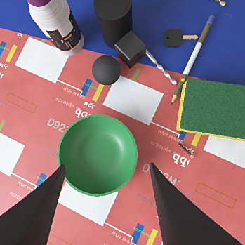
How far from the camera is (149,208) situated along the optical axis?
25.4 cm

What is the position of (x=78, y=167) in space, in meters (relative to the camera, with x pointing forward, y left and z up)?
(0.259, 0.061, -0.064)

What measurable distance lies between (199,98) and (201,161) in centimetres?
8.5

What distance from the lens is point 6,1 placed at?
0.310m

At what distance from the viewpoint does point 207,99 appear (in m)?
0.241

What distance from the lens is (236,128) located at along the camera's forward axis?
0.767 feet

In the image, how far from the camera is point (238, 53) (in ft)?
0.897

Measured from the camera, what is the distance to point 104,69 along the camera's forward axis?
0.243 m

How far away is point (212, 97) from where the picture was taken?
0.241 metres

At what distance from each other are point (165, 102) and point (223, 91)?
7.3cm

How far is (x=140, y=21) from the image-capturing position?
29.0cm

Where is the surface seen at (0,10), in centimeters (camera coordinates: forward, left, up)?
(30.9, 19.8, 18.1)
